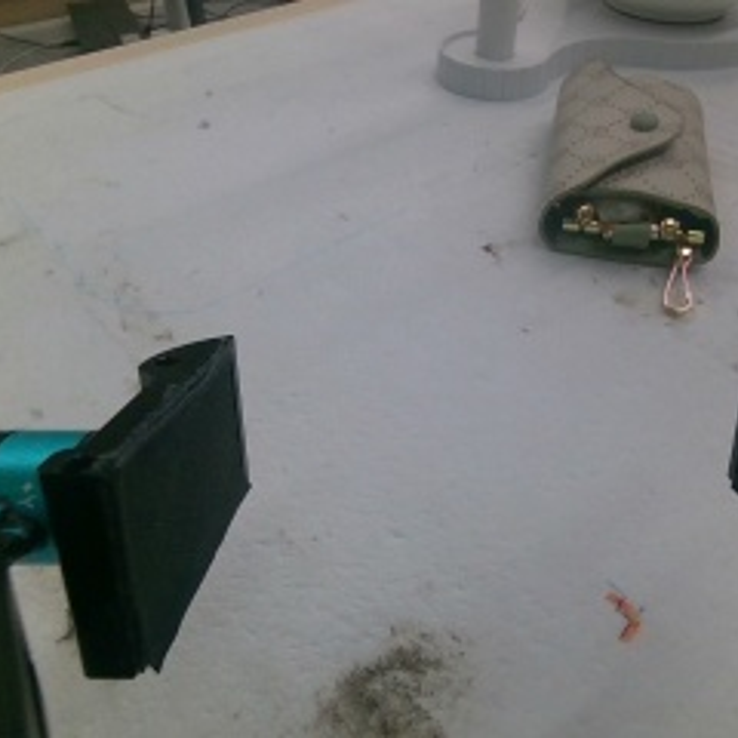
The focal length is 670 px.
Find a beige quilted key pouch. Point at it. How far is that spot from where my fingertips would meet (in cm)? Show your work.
Where the fingertips would meet: pixel (487, 413), depth: about 11.4 cm
Beige quilted key pouch: pixel (628, 198), depth: about 22.9 cm
Ahead = object depth - fingertip depth = 22.9 - 11.4 = 11.5 cm
Right of the fingertips: about 5.8 cm
Down from the fingertips: about -6.6 cm
Straight-line distance = sqrt(ahead^2 + right^2 + down^2) = sqrt(11.5^2 + 5.8^2 + (-6.6)^2) = 14.5 cm
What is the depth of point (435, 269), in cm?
23.5
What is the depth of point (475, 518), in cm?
16.5
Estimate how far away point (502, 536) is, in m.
0.16
